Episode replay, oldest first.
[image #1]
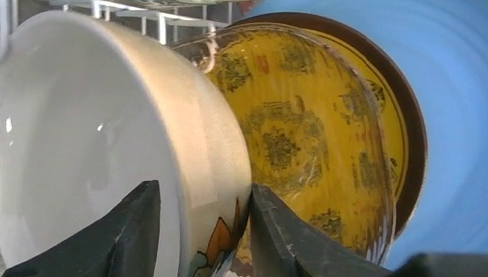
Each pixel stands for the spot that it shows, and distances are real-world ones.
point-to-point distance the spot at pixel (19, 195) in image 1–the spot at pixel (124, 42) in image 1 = 4 in.
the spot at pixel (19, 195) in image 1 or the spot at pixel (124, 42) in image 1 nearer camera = The spot at pixel (124, 42) in image 1.
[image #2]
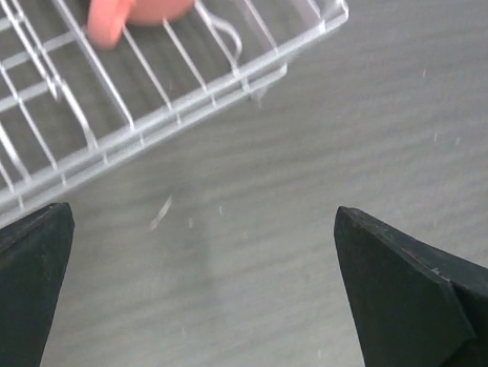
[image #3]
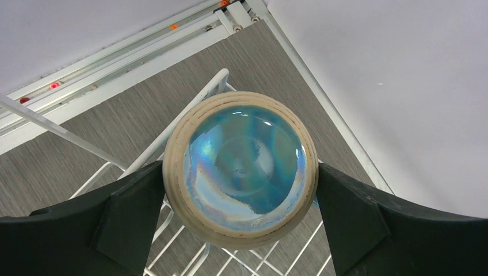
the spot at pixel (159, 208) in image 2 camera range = 12 in.
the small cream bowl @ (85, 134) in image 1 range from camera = 6 in.
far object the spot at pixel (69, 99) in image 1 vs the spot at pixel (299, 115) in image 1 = The spot at pixel (299, 115) in image 1.
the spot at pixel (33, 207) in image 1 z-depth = 7 in.
